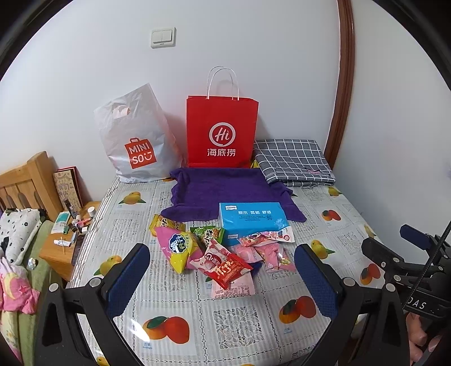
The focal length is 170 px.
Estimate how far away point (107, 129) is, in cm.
41.5
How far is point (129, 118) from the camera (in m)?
0.396
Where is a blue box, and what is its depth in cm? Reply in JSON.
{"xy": [240, 220], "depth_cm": 37.1}
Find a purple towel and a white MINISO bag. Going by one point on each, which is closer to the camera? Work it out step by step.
Purple towel: at (199, 189), depth ≈ 54.3 cm
White MINISO bag: at (138, 140), depth ≈ 46.2 cm
Depths: 46.2 < 54.3
Closer to the camera: white MINISO bag
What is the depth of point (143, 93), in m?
0.369
